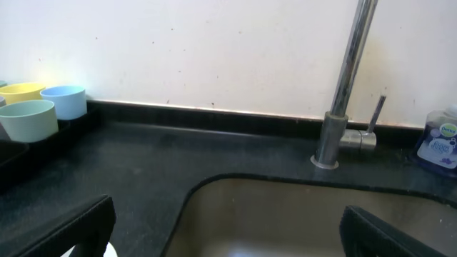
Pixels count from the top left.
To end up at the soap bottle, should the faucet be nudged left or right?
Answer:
right
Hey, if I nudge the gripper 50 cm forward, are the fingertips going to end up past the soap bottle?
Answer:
Yes.
